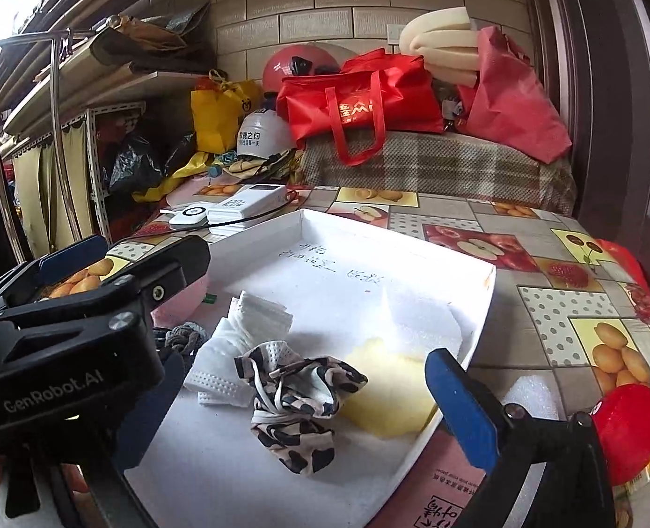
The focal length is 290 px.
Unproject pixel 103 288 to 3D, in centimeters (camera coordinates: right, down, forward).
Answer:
(-6.7, 0.7, 6.9)

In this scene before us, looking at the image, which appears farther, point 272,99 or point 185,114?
point 185,114

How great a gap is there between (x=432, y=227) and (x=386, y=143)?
1.047 feet

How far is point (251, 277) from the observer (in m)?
0.296

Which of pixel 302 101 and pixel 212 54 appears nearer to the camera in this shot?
pixel 302 101

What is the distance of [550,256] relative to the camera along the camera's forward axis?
0.334m

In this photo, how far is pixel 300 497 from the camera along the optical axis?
111 millimetres

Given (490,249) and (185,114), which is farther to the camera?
(185,114)

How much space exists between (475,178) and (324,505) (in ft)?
2.300

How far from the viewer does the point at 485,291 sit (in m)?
0.225

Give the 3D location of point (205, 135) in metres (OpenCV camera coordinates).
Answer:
(-0.375, -0.414, 0.803)

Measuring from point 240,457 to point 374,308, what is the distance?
16.6cm

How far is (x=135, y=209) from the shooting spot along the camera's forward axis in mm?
975

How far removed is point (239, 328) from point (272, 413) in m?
0.064

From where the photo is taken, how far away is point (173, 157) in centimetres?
81.3

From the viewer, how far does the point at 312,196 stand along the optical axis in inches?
21.67

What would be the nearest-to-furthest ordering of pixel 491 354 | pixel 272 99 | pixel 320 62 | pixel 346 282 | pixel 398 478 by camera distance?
pixel 398 478 → pixel 491 354 → pixel 346 282 → pixel 320 62 → pixel 272 99

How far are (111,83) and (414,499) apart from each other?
1016 millimetres

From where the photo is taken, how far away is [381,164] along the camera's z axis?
662 mm

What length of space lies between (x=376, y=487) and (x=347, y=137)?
0.668 metres

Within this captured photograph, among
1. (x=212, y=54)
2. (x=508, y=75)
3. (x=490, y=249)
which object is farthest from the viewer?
(x=212, y=54)

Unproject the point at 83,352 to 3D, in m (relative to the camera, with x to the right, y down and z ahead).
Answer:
(-0.051, 0.019, 0.044)

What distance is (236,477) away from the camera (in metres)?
0.119
